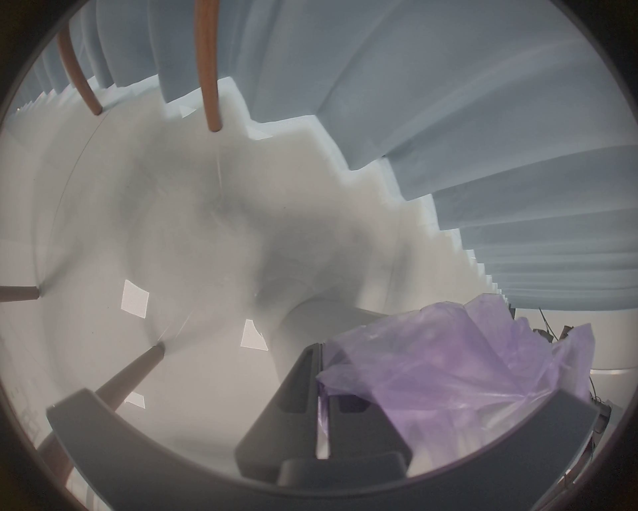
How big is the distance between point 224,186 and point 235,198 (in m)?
0.030

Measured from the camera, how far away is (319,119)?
0.307m

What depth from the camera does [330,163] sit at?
34.5cm

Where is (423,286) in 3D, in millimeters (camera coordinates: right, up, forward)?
(318, -92, 469)

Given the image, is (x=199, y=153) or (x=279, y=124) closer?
(x=199, y=153)

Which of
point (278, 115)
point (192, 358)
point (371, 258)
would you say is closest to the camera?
point (192, 358)

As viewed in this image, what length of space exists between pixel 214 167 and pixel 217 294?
21.8cm

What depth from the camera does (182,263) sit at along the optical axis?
23.1 cm

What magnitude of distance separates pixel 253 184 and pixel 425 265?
502mm

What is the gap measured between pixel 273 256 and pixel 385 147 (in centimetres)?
27.3

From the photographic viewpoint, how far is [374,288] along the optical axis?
388 millimetres

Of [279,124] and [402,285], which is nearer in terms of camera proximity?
[279,124]

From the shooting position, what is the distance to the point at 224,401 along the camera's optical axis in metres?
0.237

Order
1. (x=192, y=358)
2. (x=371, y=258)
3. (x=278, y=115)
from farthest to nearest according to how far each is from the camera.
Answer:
(x=371, y=258) → (x=278, y=115) → (x=192, y=358)

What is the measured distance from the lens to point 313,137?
328 mm

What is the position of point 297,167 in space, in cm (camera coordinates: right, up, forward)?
(-4.2, 17.4, 31.5)

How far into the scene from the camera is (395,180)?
376 millimetres

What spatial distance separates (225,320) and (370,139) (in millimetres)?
384

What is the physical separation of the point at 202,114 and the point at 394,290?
585 mm

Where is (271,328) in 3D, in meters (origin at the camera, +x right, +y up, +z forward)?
(-0.085, -0.130, 0.290)

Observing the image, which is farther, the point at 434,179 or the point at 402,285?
the point at 402,285

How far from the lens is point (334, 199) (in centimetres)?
34.7

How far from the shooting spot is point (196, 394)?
8.53 inches
